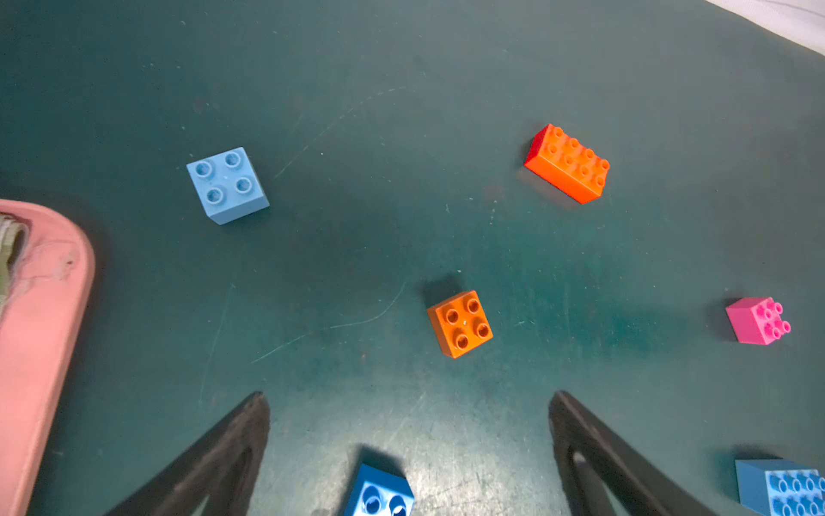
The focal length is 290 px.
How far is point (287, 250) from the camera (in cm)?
18.6
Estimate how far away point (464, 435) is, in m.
0.192
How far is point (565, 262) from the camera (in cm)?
23.4
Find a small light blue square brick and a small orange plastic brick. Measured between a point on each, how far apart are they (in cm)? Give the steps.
Small light blue square brick: at (227, 185), depth ≈ 17.1 cm
Small orange plastic brick: at (460, 324), depth ≈ 18.5 cm
Offset in the image plane ≈ 16.2 cm
Depth offset = 18.5 − 17.1 = 1.4 cm
Straight-line distance = √(offset in the image plane² + depth offset²) = √(16.2² + 1.4²) = 16.3 cm
